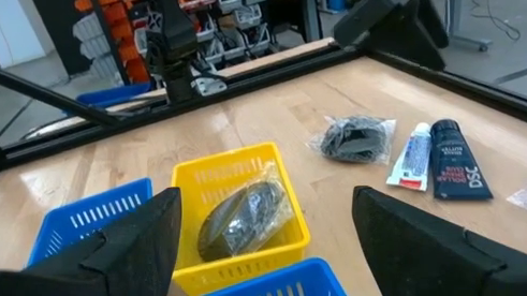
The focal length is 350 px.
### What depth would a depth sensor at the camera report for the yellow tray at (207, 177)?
The camera is 38.3 cm from the yellow tray.

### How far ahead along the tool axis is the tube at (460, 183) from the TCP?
The tube at (460, 183) is 19.4 cm ahead.

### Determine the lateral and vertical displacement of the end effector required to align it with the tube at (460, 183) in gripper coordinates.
In the gripper's frame, pointing the fingers straight at the tube at (460, 183) calls for a shift of 20.4 cm to the right and 9.5 cm down.

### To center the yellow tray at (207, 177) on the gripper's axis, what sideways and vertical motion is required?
Move 3.8 cm to the left and 11.6 cm down.

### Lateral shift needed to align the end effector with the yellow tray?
Probably 3.8 cm to the left.

